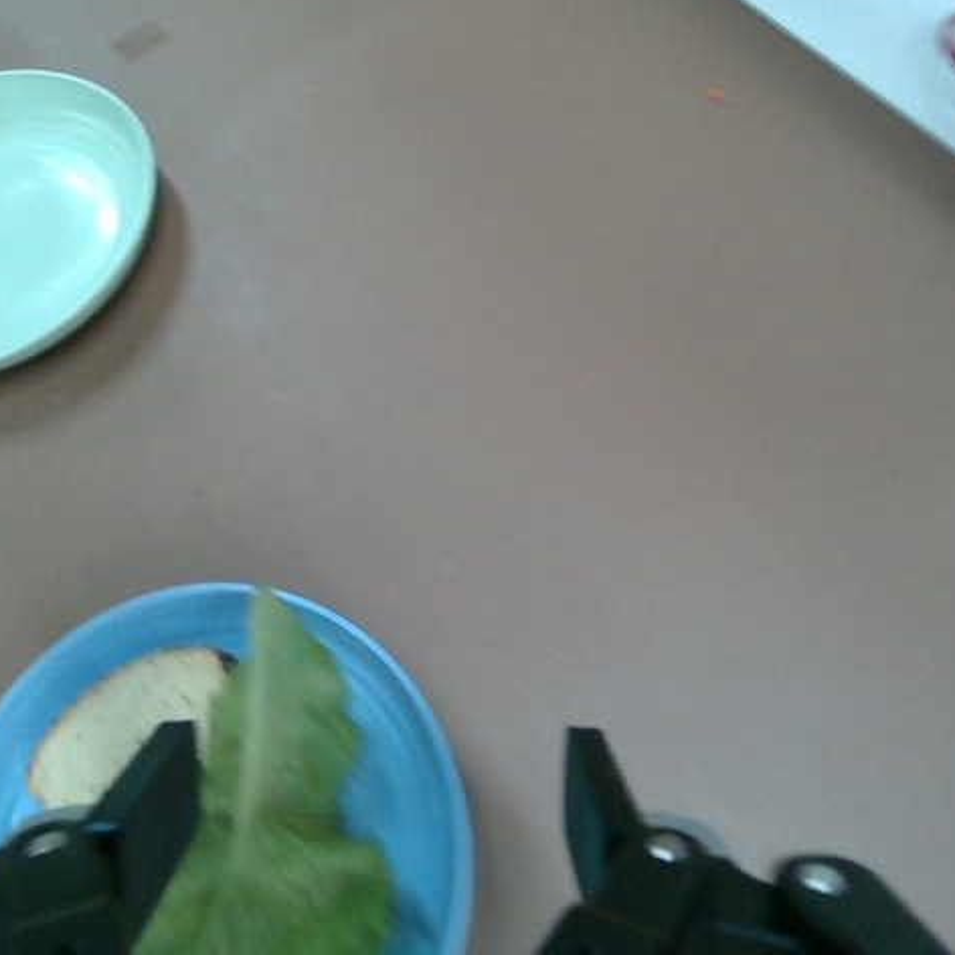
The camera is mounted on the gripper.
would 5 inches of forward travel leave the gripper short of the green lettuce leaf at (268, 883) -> no
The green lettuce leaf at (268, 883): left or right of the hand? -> left
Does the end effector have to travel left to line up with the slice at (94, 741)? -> yes
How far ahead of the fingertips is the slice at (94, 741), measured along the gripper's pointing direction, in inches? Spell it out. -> five inches
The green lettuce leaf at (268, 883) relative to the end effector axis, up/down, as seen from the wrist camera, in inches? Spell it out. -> down four inches
